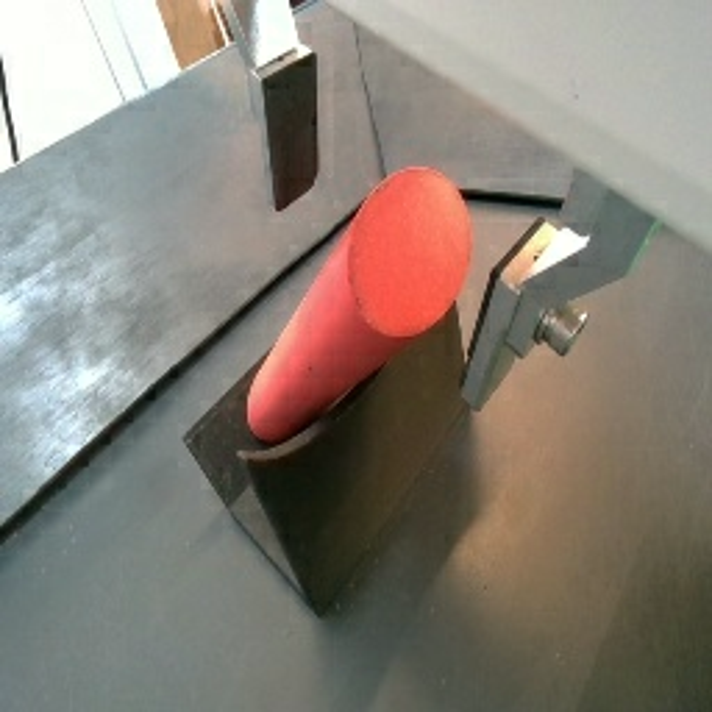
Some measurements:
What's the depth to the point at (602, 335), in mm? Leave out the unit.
242
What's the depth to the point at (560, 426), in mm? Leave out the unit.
212
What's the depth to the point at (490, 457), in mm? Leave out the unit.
215
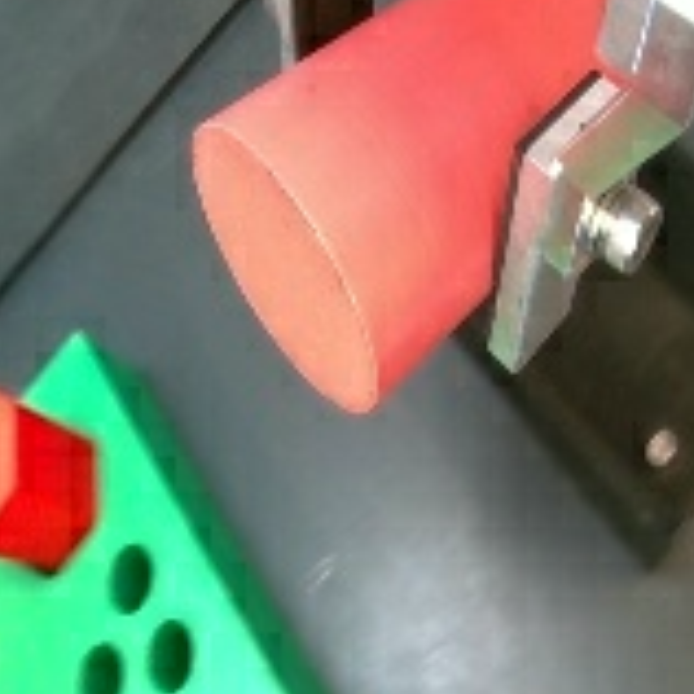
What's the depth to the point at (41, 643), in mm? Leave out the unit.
294
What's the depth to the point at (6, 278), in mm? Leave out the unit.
415
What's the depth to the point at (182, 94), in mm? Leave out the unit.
418
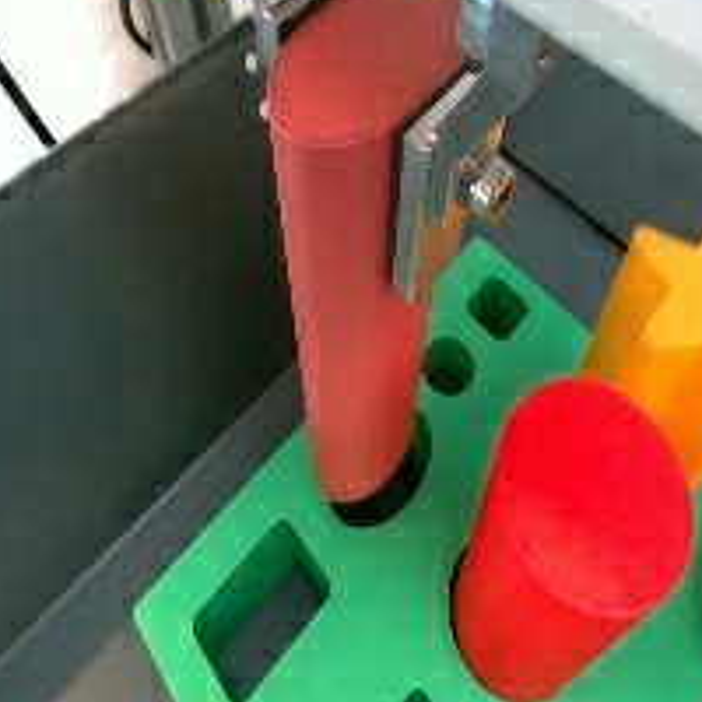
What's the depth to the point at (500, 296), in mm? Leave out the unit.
308
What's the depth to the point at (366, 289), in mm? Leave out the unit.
144
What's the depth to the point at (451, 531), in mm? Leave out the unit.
244
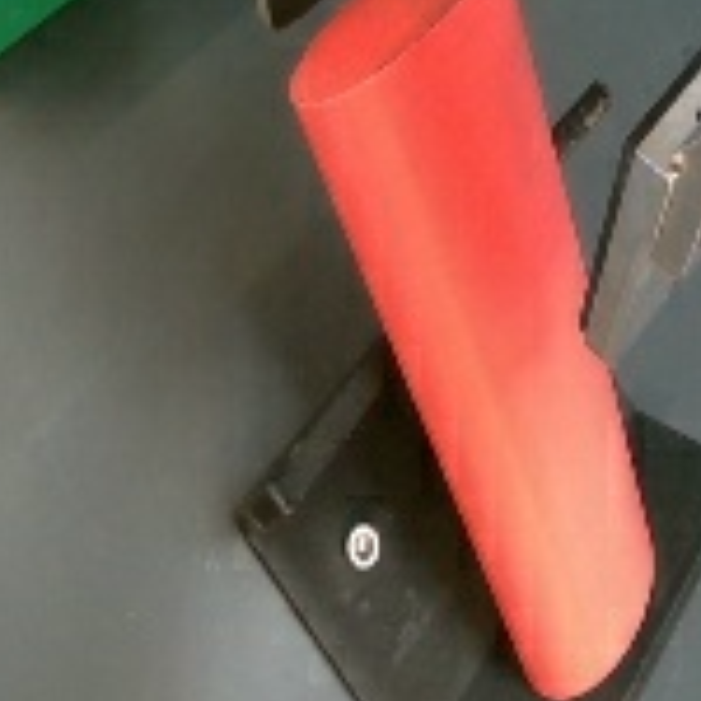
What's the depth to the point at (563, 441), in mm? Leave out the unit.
171
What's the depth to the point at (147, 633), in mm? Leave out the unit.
212
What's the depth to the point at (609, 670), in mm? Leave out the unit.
206
